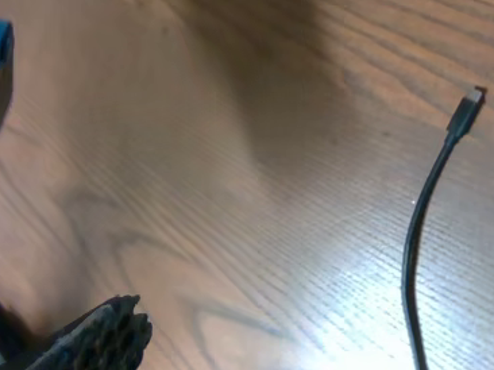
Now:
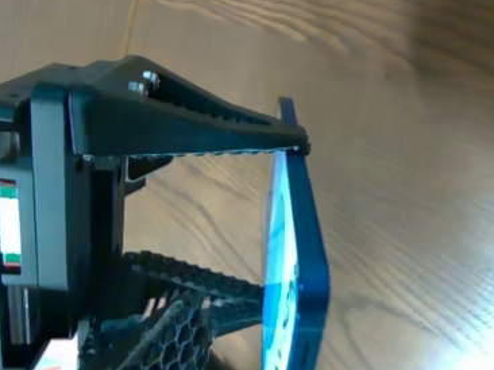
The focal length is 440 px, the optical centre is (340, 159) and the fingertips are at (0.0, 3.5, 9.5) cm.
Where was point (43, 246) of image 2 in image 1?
out of view
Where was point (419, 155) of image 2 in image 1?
[184, 103]
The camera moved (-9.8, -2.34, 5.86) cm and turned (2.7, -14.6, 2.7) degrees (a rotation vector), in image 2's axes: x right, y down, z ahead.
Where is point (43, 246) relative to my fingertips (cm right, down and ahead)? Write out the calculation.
Same point in image 1: out of view, so can't triangulate
Depth ≈ 13.4 cm
Right of the camera = (x - centre x) · depth / focal length = (43 - 340) · 13.4 / 440 = -9.0 cm
Down from the camera = (y - centre y) · depth / focal length = (246 - 159) · 13.4 / 440 = 2.6 cm
From the fingertips = (right, down, depth) - fingertips = (-9.0, 2.6, 13.4) - (0.0, 3.5, 9.5) = (-9.0, -0.9, 3.9) cm
Would closing now pinch that exact spot? no
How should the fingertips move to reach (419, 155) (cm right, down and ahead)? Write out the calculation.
Same point in image 1: (184, 103)
Lens distortion: small
Corrected for the turn = (184, 103) rotated by (-2.7, 14.6, -2.7) degrees = (301, 131)
Disparity in x = 301 - 419 = -118 px
Pixels from centre = 301 - 340 = -39 px
Depth = (focal length · move right - pixels from centre · move ahead) / disparity = (440 · (-9.8) - (-39) · 5.86) / (-118) = (-4312 - (-228.54)) / (-118) = -4083.46 / (-118) = 34.6 cm
Right of the camera = (x - centre x) · depth / focal length = (419 - 340) · 34.6 / 440 = 6.2 cm
Down from the camera = (y - centre y) · depth / focal length = (155 - 159) · 34.6 / 440 = -0.3 cm
From the fingertips = (right, down, depth) - fingertips = (6.2, -0.3, 34.6) - (0.0, 3.5, 9.5) = (6.2, -3.8, 25.1) cm
Would closing now pinch that exact spot? no
